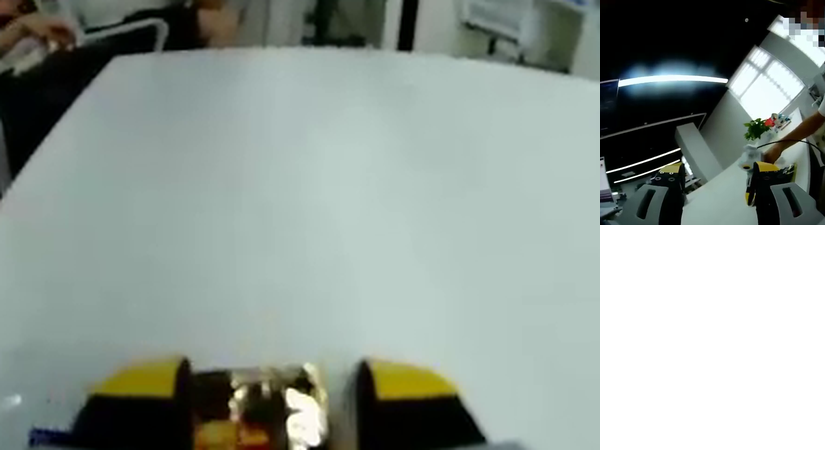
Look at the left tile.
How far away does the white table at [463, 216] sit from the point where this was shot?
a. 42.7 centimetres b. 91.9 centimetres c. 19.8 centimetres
c.
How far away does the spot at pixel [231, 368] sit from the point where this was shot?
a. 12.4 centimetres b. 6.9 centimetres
a.
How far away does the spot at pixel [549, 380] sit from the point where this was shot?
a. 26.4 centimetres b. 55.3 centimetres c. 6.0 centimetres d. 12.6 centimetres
d.
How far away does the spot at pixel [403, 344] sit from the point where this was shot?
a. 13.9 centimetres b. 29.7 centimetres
a.
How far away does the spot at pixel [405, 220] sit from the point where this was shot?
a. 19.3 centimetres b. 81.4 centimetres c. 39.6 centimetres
a.
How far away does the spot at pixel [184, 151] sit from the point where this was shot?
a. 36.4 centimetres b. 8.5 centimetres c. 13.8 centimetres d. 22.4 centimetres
d.
